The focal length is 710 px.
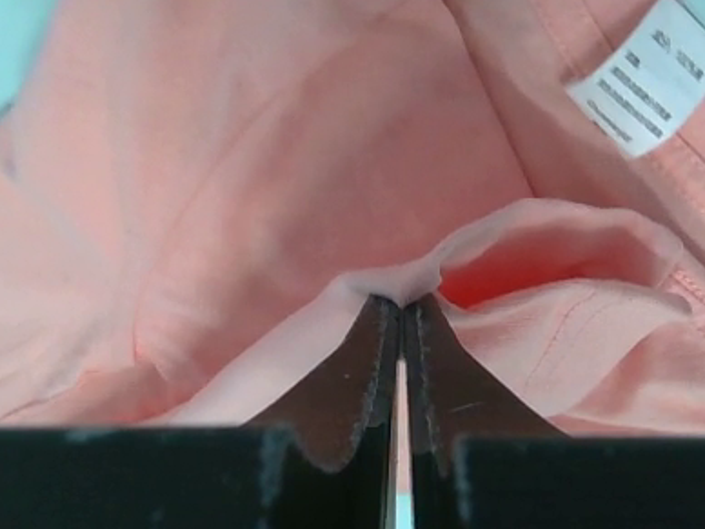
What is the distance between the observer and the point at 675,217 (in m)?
0.172

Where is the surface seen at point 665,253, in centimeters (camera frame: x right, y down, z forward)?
(7.8, -0.3, 17.2)

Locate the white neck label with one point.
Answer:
(647, 73)

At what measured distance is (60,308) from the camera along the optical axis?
0.292 m

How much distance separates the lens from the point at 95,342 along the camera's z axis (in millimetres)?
302

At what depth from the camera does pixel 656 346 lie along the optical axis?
19.0cm

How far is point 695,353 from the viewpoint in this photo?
19.0cm

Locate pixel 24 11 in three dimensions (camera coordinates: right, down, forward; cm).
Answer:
(-9.8, -7.6, 21.8)

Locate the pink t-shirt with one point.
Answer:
(269,115)

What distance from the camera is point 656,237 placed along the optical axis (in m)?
0.170

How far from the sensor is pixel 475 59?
0.566ft

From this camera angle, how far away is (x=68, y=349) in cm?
31.2
